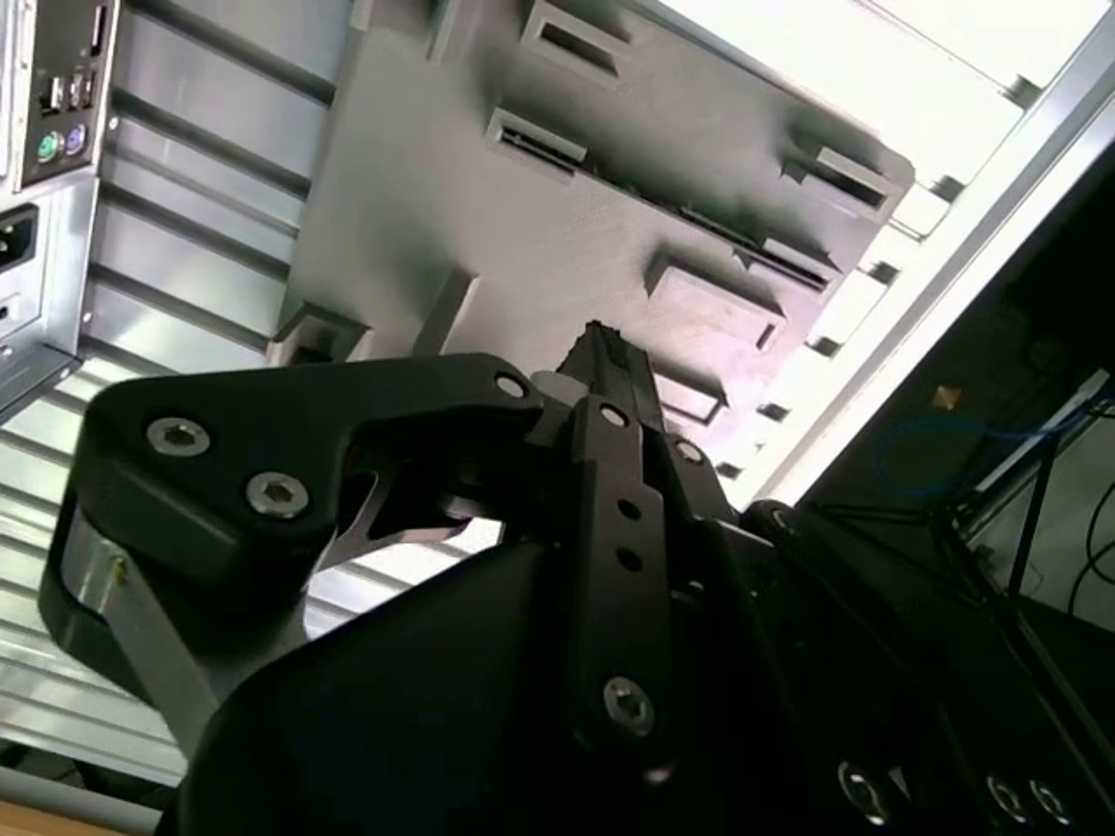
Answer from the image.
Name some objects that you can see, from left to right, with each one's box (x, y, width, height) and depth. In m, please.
gray plate with slots: [291, 0, 622, 458]; 0.274 m
blue cable: [873, 395, 235, 103]; 1.243 m

